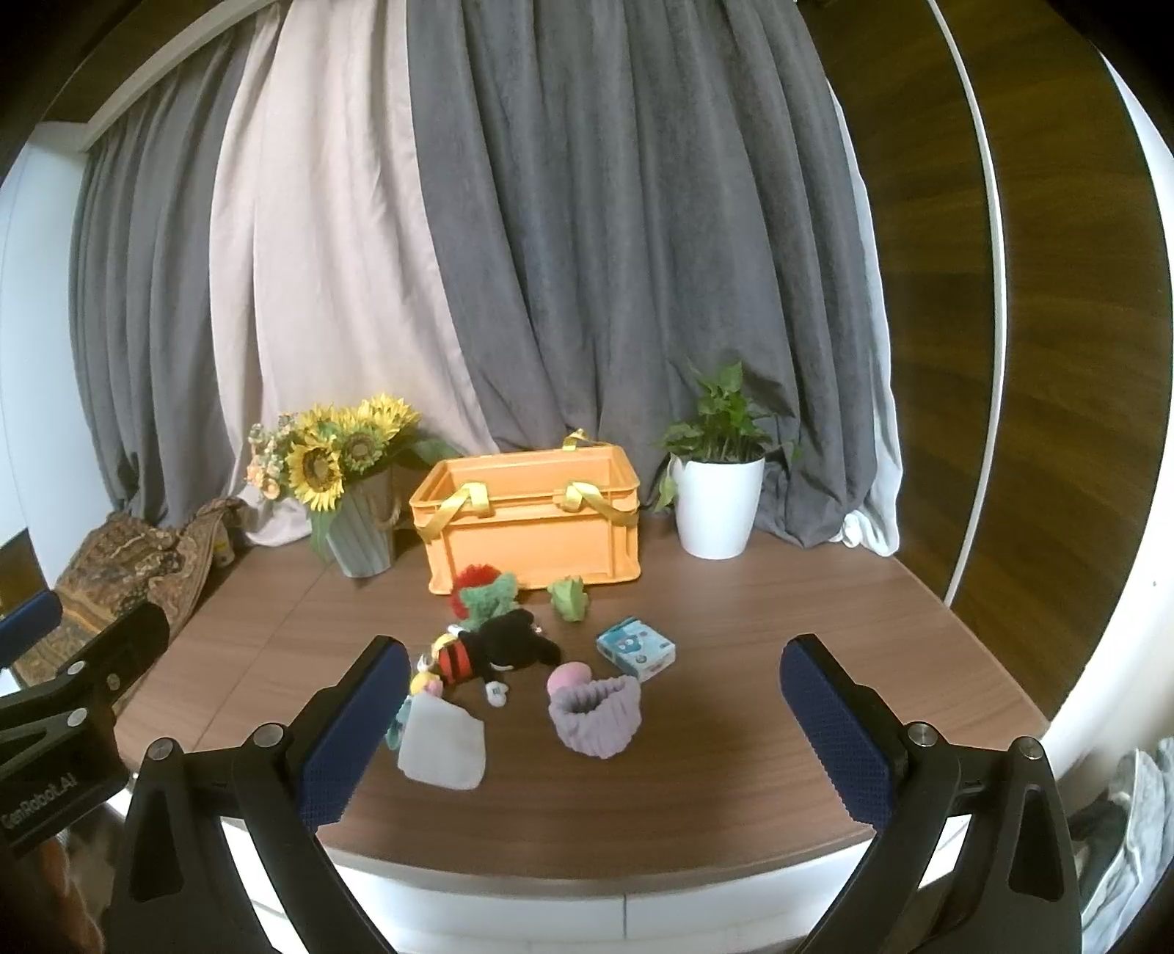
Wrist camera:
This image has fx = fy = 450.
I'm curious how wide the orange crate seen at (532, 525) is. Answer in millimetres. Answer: 280
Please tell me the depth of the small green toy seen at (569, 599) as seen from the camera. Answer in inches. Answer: 20.2
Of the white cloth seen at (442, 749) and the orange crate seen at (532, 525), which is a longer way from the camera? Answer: orange crate
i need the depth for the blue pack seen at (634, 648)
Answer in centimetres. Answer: 44.7
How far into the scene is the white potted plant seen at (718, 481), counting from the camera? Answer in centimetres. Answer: 58.7
